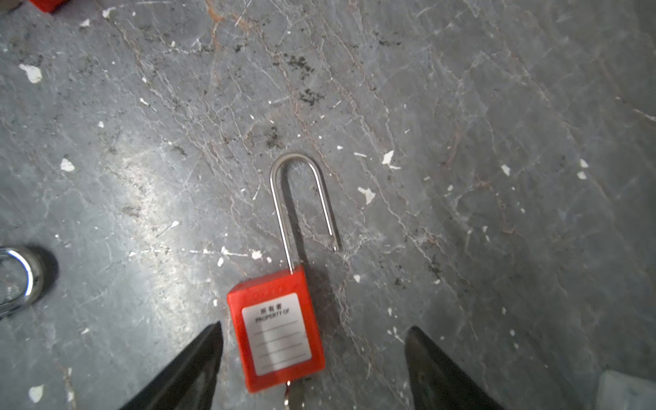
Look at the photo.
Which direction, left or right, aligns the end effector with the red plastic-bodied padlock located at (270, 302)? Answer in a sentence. The red plastic-bodied padlock located at (270, 302) lies to the gripper's left.
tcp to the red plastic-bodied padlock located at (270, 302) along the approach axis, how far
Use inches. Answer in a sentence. Measured along the approach axis, the fingertips are short of the red plastic-bodied padlock located at (270, 302) by 0.8 inches.
